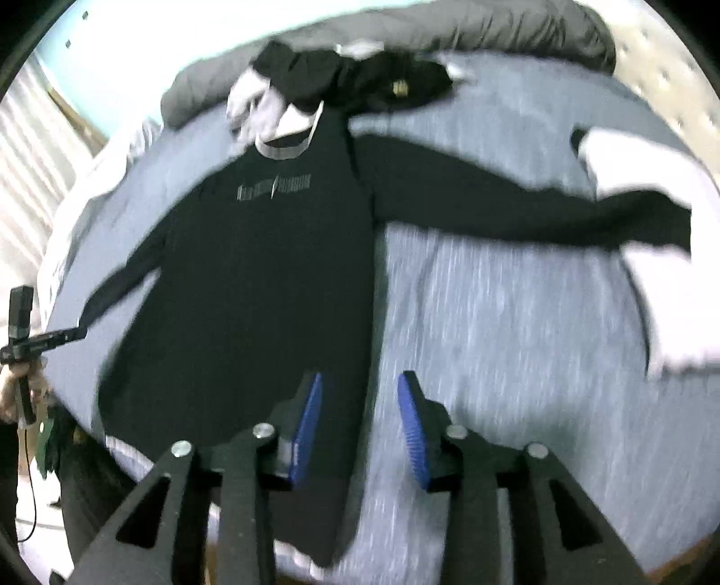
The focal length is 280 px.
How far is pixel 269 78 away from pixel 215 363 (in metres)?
0.602

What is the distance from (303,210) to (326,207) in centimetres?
3.1

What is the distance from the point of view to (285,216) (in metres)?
0.340

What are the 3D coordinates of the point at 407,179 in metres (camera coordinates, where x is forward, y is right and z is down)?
(0.310, 0.058, -0.160)

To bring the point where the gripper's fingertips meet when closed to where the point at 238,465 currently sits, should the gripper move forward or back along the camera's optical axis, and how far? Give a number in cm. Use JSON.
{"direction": "back", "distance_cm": 6.7}

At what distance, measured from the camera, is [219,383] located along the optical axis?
0.260 m

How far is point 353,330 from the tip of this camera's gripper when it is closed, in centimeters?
11.8

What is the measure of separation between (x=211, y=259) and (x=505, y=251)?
372mm

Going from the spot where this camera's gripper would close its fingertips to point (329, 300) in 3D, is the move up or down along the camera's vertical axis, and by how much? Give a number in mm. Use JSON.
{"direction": "up", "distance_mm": 45}

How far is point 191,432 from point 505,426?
0.307 meters

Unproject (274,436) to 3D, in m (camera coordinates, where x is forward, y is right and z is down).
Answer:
(0.076, -0.026, 0.039)

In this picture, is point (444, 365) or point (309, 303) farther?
point (309, 303)

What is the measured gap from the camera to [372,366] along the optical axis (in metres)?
0.241

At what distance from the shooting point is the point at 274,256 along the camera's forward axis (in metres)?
0.315

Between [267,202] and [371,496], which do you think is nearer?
[371,496]

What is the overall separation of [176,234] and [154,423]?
32.4 centimetres

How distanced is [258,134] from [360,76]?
24.2 cm

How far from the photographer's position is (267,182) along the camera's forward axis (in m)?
0.389

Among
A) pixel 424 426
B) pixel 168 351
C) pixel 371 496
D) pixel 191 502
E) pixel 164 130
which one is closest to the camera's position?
pixel 191 502

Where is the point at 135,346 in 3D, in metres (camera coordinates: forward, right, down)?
(0.318, -0.342, 0.056)

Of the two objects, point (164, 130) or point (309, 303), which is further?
point (164, 130)

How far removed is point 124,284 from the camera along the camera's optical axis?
41.2 centimetres

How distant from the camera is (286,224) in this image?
0.333 meters

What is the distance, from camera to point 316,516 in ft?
0.582

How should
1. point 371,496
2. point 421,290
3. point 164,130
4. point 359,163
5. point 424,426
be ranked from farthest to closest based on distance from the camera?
point 164,130 > point 359,163 > point 421,290 > point 371,496 > point 424,426

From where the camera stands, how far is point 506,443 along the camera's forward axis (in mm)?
172

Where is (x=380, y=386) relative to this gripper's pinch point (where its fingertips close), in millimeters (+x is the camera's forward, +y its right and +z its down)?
(99, 17, 29)
